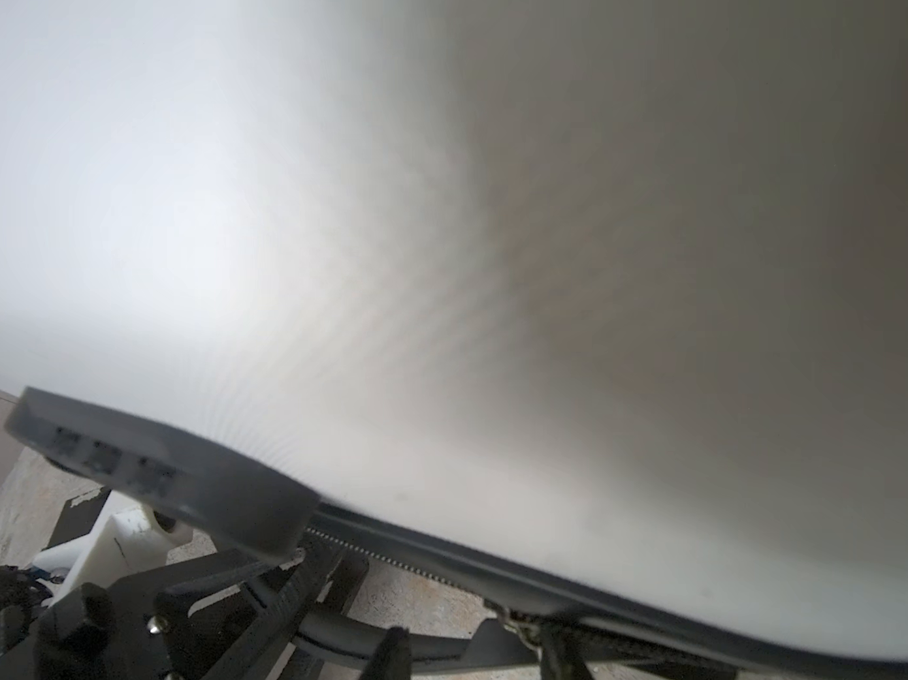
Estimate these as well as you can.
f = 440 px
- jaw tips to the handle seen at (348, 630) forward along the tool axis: 4.5 centimeters.
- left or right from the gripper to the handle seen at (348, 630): Left.
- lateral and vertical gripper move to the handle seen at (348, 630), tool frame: Left: 4.0 centimeters / down: 5.3 centimeters.
